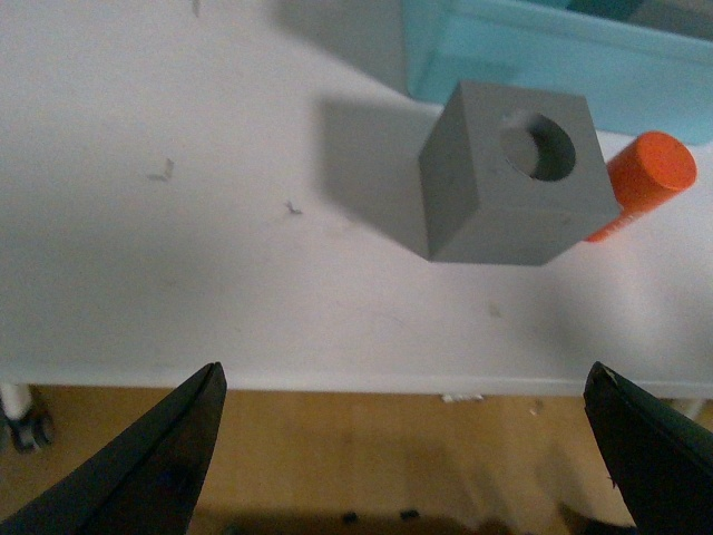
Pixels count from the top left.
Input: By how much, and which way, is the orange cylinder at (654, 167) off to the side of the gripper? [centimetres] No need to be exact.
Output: right by 18 centimetres
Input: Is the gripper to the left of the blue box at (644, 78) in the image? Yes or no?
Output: yes
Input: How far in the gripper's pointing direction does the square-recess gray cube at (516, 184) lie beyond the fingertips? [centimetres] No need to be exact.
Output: 16 centimetres
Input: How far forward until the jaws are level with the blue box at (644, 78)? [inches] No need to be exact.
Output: 11 inches
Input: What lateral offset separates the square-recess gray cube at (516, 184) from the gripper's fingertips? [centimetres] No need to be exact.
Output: right by 8 centimetres
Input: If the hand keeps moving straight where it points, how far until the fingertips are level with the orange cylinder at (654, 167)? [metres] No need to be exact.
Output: 0.19 metres
